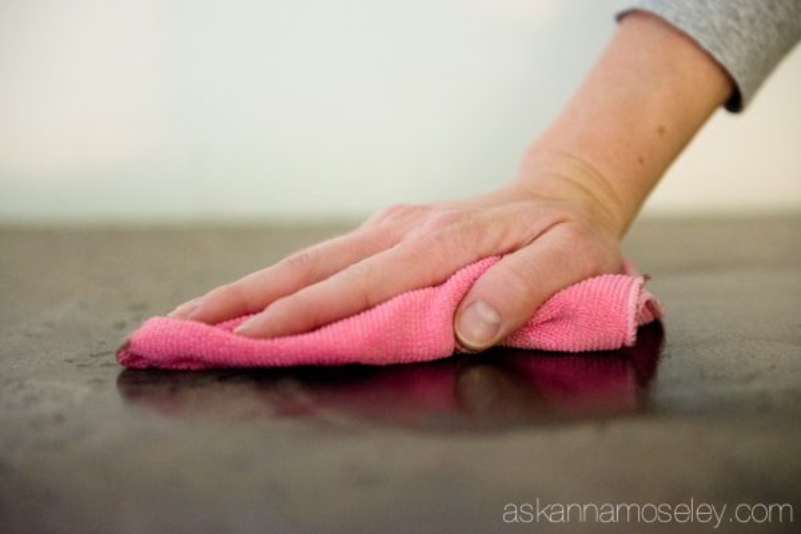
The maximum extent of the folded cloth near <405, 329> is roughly 0.200 m.
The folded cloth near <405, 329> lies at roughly 0.413 m from the camera.
